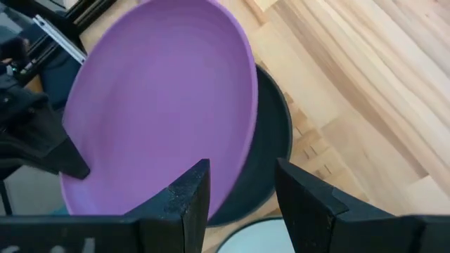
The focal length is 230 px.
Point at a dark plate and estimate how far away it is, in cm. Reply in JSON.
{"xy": [254, 189], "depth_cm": 23.7}
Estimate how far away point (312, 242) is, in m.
0.071
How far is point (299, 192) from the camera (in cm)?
7.9
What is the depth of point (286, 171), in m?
0.090
